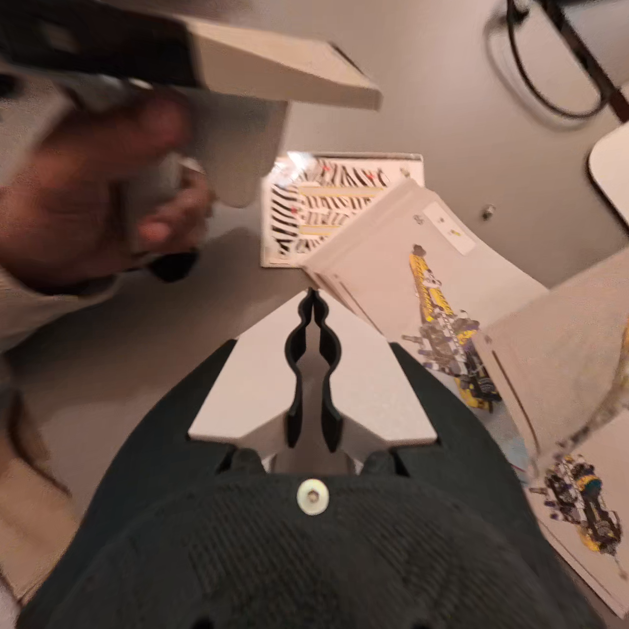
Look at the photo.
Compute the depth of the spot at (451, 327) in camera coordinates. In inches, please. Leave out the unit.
8.4
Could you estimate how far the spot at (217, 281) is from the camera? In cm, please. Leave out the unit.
22.4
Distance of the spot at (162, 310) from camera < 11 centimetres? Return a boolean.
False
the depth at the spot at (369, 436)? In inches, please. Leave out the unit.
2.8
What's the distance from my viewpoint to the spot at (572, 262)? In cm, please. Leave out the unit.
23.7
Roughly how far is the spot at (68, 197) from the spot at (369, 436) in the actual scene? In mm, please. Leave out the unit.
151
